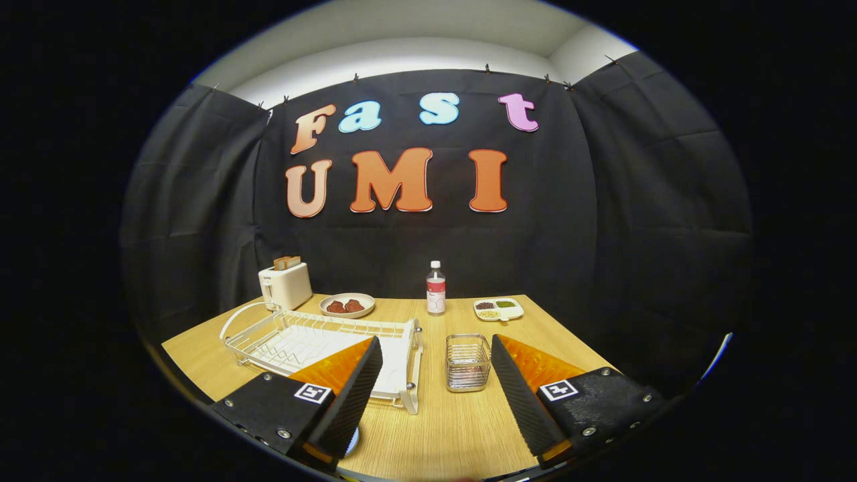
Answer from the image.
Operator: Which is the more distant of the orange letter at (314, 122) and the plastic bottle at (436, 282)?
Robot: orange letter
